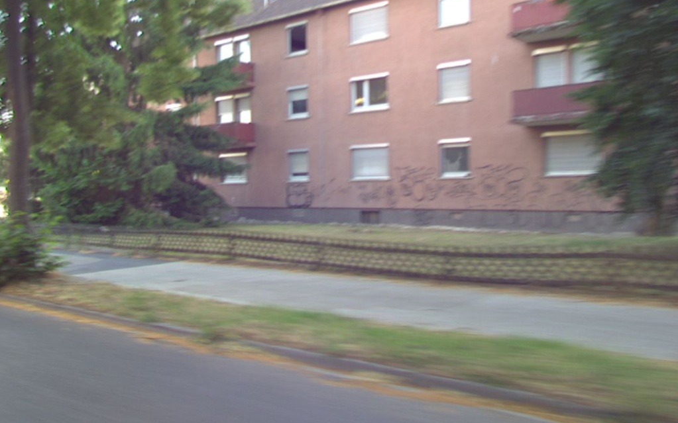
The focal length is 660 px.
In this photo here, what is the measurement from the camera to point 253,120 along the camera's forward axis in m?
30.8

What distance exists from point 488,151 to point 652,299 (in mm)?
15529

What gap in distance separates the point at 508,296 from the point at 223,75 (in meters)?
19.3

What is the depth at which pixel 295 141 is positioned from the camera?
96.0 ft

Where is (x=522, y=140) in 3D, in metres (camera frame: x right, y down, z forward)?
(6.23, -2.37, 22.77)

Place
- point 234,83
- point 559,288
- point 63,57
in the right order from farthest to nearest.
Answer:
point 234,83, point 63,57, point 559,288

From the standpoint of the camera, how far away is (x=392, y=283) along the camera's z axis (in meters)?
10.4

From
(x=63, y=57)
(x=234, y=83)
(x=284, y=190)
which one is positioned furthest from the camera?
(x=284, y=190)

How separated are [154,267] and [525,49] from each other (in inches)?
594

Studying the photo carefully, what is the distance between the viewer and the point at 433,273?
10.4 m

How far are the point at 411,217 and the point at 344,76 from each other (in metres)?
6.50

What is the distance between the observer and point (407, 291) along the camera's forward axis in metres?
9.53

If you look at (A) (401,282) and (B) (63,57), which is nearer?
(A) (401,282)

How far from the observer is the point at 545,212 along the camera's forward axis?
22464 mm

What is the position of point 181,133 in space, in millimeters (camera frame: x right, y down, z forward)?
(-6362, -3058, 26331)

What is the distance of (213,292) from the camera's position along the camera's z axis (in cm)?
999

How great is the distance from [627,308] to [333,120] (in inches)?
821

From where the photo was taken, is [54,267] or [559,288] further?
[54,267]

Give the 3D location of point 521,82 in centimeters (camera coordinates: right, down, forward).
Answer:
(620, -429, 2273)

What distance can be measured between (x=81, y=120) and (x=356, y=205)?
16.0 meters

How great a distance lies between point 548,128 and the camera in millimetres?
22202

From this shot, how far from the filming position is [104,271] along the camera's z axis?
42.0 feet

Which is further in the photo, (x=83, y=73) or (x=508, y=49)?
(x=508, y=49)
